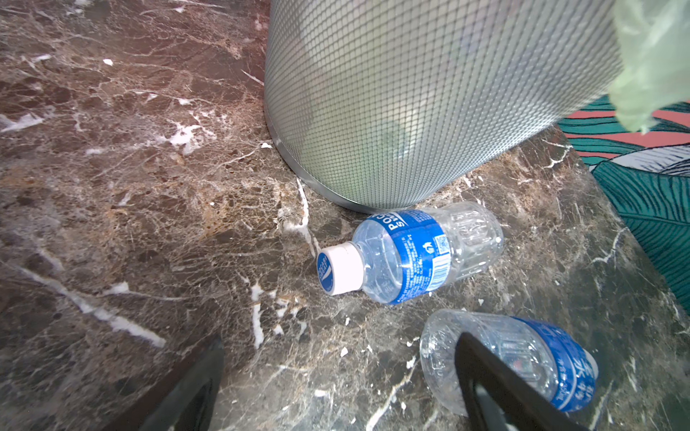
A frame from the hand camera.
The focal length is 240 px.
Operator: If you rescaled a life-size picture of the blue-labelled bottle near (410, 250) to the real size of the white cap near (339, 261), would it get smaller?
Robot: yes
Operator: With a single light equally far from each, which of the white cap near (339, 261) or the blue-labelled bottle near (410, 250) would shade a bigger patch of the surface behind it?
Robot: the blue-labelled bottle
